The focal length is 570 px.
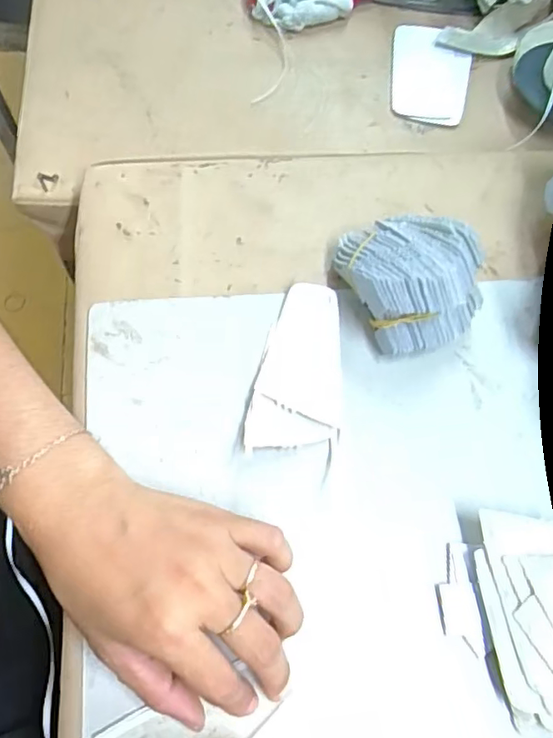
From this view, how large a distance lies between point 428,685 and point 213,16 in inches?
20.77

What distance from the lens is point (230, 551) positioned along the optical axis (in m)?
0.27

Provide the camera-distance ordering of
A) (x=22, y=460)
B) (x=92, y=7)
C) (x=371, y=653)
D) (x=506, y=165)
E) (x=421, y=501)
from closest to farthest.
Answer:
(x=22, y=460), (x=371, y=653), (x=421, y=501), (x=506, y=165), (x=92, y=7)

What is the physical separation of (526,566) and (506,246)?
0.700 ft

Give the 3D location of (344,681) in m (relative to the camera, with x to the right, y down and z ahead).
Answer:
(0.035, 0.159, 0.292)

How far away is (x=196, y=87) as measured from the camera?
1.544 feet

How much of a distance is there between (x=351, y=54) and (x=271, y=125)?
10.6 centimetres

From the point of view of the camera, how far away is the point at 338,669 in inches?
11.59

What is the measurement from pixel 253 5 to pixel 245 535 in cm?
44.6

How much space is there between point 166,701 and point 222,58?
1.532 feet

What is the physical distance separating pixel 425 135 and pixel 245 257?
20.7cm

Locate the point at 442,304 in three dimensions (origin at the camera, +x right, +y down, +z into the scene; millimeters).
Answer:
(94, -36, 323)

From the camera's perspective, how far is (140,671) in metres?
0.26

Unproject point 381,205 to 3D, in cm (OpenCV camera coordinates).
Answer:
(7.4, -11.4, 40.1)

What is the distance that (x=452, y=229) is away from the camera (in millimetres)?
340

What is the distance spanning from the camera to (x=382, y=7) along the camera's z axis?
521 millimetres

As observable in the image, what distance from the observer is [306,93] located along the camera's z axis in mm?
481

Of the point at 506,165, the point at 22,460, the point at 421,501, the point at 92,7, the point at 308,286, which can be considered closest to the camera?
the point at 22,460

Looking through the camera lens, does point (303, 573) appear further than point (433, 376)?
No

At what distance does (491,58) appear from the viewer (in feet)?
1.66

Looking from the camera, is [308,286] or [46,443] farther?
[308,286]

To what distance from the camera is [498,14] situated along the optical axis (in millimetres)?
510

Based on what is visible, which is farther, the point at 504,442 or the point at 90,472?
the point at 504,442
